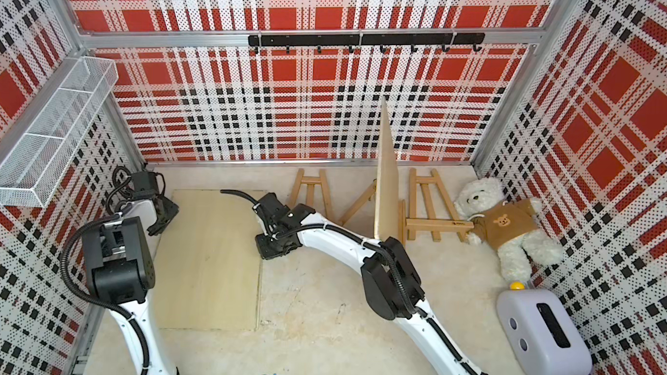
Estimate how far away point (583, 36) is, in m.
0.818
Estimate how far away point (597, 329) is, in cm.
78.9
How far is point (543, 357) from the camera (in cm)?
73.7
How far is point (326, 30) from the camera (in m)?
0.924
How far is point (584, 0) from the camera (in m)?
0.818
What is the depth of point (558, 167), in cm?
89.7
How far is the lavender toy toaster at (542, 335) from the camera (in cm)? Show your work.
Edge pixels: (512, 350), (572, 320)
Real size ≈ 14.3 cm
Apparent size = sqrt((572 - 512)^2 + (350 - 320)^2) = 67 px
Focal length ≈ 360 px
Depth = focal length * real size / apparent size = 360 * 14.3 / 67 = 76.8 cm
